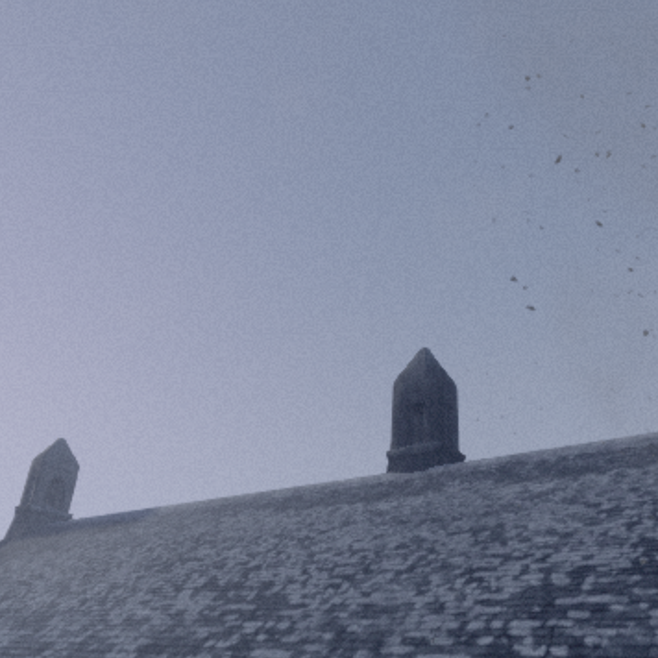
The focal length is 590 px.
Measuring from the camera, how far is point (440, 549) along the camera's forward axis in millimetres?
11632

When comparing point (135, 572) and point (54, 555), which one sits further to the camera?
point (54, 555)

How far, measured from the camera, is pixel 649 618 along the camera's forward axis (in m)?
7.34

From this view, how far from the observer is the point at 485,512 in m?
12.6

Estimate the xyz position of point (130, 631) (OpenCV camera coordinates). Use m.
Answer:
(-4.48, 6.98, 12.97)

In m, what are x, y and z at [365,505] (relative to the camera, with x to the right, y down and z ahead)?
(1.02, 4.97, 15.60)

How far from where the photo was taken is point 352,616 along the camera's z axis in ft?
33.9

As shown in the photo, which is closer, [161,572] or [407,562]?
[407,562]

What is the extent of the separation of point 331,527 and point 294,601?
3.34 metres

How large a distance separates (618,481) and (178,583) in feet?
35.8

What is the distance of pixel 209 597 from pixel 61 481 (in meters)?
17.2

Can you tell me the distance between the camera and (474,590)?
967cm

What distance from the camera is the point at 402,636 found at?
359 inches

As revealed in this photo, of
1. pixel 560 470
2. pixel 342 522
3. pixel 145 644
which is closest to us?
pixel 145 644

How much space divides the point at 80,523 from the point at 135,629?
1269 centimetres

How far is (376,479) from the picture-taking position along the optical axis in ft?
54.8

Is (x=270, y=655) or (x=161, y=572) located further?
(x=161, y=572)

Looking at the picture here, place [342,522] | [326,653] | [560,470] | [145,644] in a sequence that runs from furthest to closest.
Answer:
1. [342,522]
2. [560,470]
3. [145,644]
4. [326,653]

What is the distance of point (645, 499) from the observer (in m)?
10.5

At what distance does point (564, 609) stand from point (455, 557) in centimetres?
307

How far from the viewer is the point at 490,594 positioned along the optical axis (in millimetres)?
9364

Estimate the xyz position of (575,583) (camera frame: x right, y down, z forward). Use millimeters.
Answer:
(4003, 4172, 8766)

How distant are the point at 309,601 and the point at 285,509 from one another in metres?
6.16
